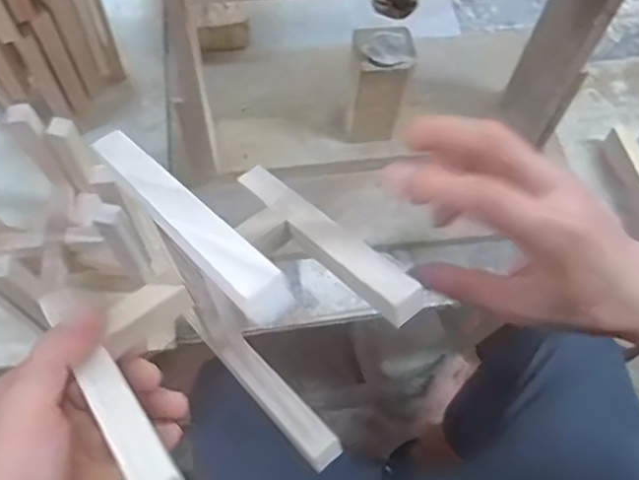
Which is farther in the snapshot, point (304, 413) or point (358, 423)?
point (358, 423)

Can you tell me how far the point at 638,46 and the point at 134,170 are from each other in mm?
782

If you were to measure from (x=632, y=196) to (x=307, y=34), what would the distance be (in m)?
0.460

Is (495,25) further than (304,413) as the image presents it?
Yes

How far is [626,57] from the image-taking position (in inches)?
30.98

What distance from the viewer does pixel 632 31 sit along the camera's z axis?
2.682 ft

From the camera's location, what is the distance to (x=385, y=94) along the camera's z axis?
0.593m

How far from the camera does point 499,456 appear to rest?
52.3 cm

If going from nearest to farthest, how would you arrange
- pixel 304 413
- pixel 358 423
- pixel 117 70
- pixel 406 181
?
pixel 406 181
pixel 304 413
pixel 117 70
pixel 358 423

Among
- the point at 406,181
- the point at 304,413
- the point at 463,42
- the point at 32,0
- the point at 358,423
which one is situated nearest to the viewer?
the point at 406,181

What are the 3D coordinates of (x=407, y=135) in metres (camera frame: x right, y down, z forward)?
(0.046, -0.055, 0.304)

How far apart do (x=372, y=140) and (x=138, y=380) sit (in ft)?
1.412

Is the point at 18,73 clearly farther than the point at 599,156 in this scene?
No

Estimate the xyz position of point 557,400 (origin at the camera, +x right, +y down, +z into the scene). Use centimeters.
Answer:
(22.8, 15.4, 55.4)

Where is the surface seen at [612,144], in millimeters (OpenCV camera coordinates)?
(342, -111, 680)

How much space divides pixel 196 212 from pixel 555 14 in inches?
18.24

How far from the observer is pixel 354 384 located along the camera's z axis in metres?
1.191

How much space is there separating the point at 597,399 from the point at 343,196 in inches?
12.94

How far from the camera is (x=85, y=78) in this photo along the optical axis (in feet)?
2.022

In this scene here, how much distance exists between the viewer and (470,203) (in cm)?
27.9

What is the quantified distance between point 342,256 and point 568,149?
0.502m

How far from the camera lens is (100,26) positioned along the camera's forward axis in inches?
23.97

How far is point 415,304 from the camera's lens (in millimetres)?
283
